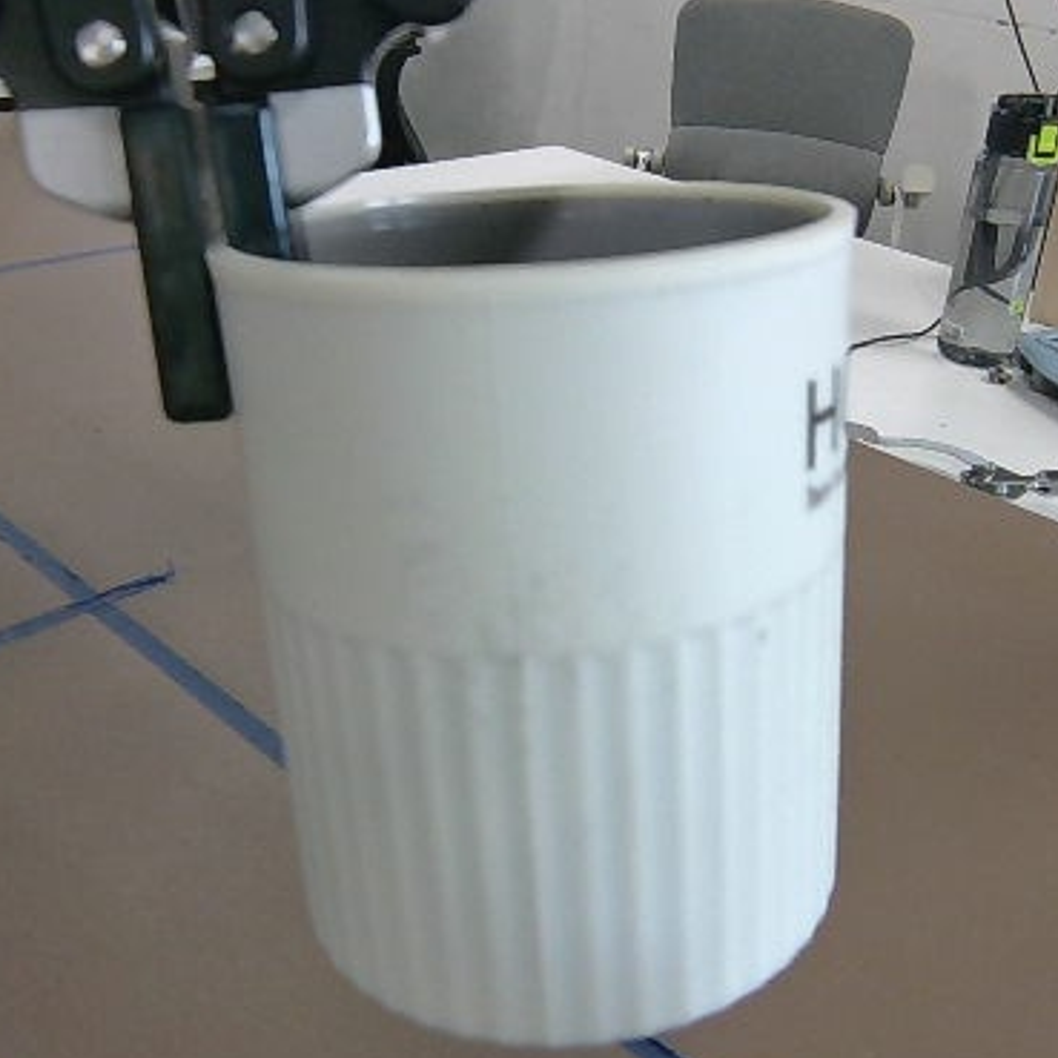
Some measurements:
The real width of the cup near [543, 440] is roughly 79 millimetres.
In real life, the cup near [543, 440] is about 127 millimetres long.
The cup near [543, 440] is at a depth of 155 millimetres.
